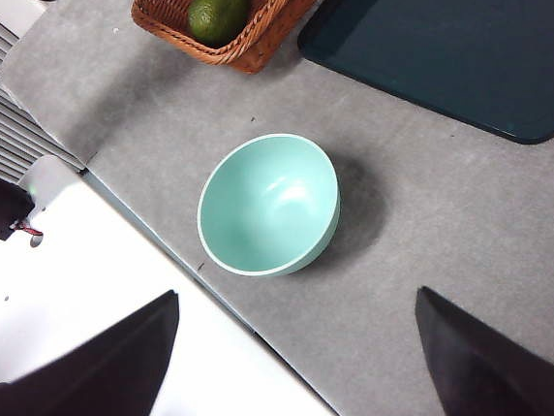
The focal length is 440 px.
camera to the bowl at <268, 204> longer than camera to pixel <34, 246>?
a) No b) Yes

a) No

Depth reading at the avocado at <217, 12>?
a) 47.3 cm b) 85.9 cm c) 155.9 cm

a) 47.3 cm

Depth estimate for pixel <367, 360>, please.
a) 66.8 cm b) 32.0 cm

b) 32.0 cm

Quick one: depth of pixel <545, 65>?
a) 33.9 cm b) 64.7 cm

a) 33.9 cm

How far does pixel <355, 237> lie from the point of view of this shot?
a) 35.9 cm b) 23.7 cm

a) 35.9 cm

